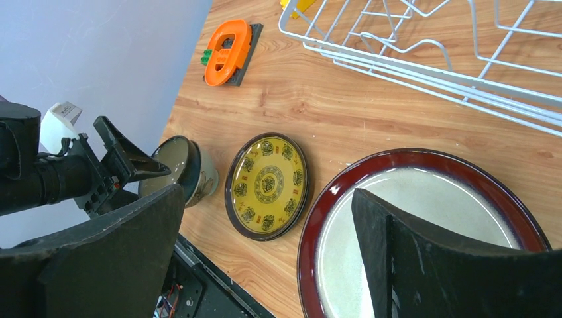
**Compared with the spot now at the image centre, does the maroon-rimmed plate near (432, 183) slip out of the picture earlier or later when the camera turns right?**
later

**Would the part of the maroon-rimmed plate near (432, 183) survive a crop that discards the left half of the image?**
yes

